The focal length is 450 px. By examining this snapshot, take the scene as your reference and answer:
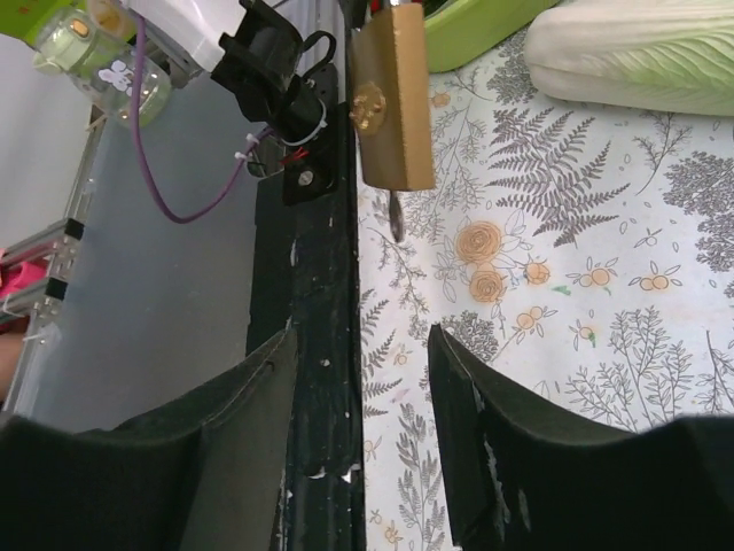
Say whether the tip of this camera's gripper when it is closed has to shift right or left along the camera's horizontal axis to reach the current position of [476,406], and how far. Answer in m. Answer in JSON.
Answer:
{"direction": "right", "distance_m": 0.022}

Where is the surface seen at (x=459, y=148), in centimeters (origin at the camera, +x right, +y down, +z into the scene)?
(8.7, -12.5, 42.5)

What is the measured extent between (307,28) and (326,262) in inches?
15.52

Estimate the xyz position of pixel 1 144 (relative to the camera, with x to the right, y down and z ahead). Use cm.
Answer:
(-160.4, -59.8, 195.4)

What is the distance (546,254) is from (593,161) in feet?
0.284

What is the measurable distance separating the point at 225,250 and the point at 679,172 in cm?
45.1

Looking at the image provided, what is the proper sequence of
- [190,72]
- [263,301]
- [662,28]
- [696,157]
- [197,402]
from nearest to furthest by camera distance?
[197,402] → [662,28] → [696,157] → [263,301] → [190,72]

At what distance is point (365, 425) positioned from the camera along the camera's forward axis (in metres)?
0.363

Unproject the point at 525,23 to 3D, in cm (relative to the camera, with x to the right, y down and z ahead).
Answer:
(15.5, -25.1, 43.6)

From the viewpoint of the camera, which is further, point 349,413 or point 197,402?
point 349,413

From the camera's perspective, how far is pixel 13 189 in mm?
1953

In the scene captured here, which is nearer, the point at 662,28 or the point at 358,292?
the point at 662,28

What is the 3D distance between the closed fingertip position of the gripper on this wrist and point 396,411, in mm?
224

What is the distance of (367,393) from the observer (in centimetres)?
37.4

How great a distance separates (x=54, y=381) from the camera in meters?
0.611

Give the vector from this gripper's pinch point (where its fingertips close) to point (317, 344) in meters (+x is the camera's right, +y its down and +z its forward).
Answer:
(-0.045, 0.041, 0.270)

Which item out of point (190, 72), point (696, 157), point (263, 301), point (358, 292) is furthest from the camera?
point (190, 72)

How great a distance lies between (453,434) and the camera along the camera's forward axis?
4.10 inches

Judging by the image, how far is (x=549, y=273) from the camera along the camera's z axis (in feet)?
1.113

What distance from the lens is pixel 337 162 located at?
496mm

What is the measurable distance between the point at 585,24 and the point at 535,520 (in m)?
0.362

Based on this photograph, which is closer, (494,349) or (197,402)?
(197,402)

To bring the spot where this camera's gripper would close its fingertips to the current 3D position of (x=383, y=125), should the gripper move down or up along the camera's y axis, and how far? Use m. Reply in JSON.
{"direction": "up", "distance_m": 0.067}

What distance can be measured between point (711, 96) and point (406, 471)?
33.2 cm

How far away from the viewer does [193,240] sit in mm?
576

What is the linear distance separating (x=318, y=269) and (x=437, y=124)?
0.188m

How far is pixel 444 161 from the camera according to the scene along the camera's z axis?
1.403 feet
